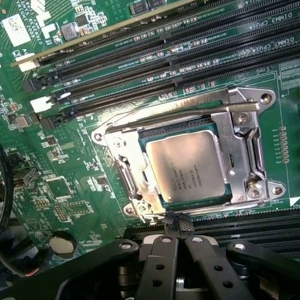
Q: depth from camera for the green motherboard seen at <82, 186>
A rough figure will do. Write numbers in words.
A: Seventeen centimetres.
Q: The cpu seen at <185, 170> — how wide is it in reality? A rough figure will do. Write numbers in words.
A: Four centimetres.
